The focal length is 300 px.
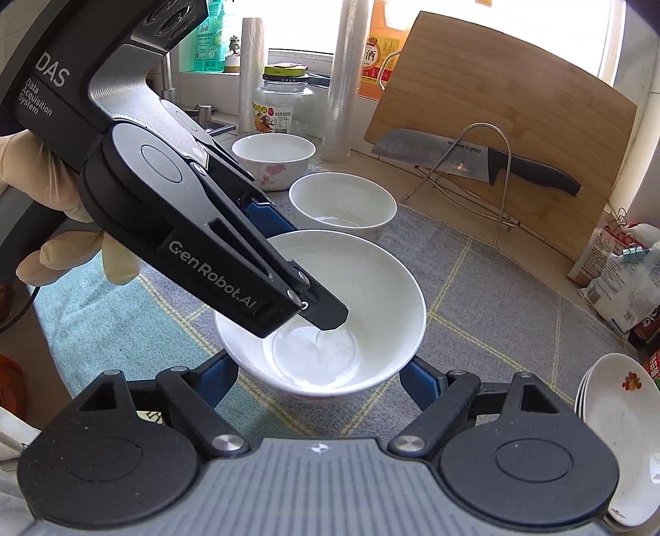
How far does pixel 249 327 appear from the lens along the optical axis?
4.12 inches

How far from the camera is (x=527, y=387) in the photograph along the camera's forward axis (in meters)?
0.075

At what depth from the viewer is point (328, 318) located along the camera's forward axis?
146 mm

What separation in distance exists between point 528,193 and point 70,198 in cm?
43.3

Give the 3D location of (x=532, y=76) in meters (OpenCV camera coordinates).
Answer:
(0.286, -0.274, 0.263)

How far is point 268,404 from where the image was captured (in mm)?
203

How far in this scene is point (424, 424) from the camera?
0.064 meters

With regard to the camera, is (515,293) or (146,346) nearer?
(146,346)

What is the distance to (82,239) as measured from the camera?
0.111 meters

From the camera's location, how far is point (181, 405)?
7.0cm

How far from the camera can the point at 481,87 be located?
1.022 ft

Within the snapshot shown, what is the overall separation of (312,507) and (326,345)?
5.30 inches

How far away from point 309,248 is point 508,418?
144 millimetres

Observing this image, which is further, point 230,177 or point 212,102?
point 212,102

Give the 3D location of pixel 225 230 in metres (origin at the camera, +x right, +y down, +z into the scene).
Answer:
(-0.030, -0.017, 0.097)

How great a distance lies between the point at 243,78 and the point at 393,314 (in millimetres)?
571

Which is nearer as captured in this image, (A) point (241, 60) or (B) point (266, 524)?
(B) point (266, 524)

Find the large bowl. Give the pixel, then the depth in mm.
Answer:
(371,289), 178 mm
